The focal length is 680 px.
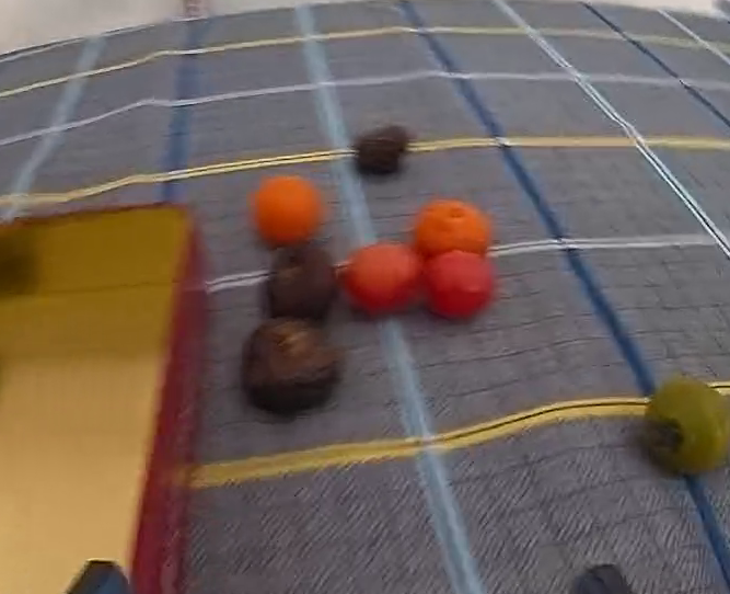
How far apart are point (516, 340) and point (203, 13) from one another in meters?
0.842

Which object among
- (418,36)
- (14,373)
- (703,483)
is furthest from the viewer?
(418,36)

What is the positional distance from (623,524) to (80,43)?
2.140 ft

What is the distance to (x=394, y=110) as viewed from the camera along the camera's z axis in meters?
0.459

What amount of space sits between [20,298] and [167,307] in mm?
84

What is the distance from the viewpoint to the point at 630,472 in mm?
240

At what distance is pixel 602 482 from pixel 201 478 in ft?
0.500

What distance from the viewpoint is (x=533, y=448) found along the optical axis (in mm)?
250

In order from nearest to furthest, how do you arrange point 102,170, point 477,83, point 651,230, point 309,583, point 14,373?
point 309,583
point 14,373
point 651,230
point 102,170
point 477,83

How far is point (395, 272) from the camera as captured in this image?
290 millimetres

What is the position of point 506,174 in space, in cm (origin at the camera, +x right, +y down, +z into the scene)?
(8.5, -7.5, 39.8)

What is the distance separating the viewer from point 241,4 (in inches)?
36.88

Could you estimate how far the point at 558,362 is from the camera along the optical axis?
0.284m

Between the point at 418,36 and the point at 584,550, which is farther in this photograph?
the point at 418,36

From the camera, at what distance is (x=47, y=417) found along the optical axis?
26.5 centimetres

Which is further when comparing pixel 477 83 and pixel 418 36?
pixel 418 36

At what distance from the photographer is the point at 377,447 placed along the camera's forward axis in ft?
0.831

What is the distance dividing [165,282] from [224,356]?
58mm

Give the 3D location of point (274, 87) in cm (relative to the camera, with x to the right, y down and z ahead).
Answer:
(-6.8, -16.2, 49.6)

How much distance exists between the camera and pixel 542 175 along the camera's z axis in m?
0.397

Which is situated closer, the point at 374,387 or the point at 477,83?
the point at 374,387

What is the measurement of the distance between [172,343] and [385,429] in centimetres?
8.9

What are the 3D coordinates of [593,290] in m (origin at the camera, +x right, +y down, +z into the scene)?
(0.112, -0.005, 0.319)
